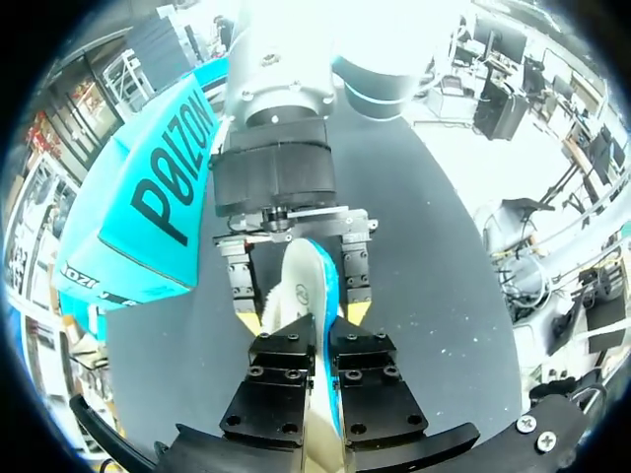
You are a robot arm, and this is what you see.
[INFO] depth of the spot at [412, 278]: 207 millimeters.
[INFO] nearest to cam (the spot at [427, 136]|the spot at [298, 310]): The spot at [298, 310].
[INFO] camera range to the spot at [205, 253]: 244 millimeters.
[INFO] camera range to the spot at [249, 153]: 106 millimeters.
[INFO] estimated depth of the spot at [435, 95]: 1144 millimeters.
[INFO] camera range to the spot at [314, 275]: 117 millimeters.
[INFO] the spot at [314, 275] distance from the spot at [412, 278]: 138 millimeters.
